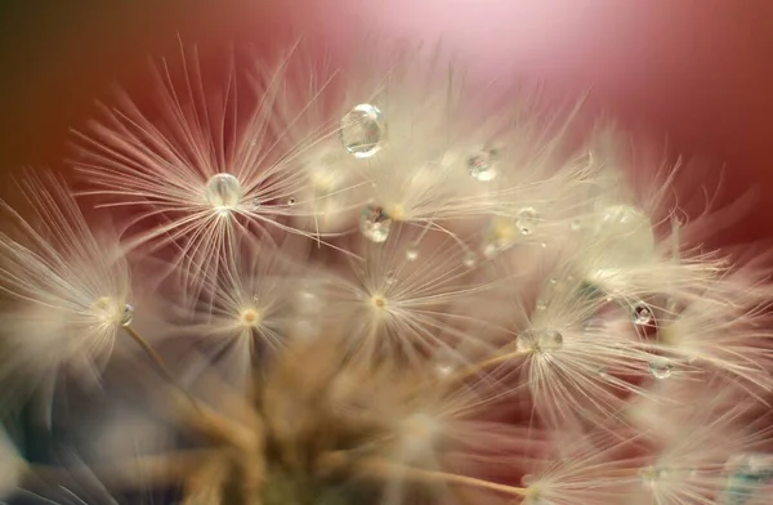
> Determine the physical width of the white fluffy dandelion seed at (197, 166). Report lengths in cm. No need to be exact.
About 1 centimeter.
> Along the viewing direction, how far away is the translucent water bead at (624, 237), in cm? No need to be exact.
About 6 centimeters.
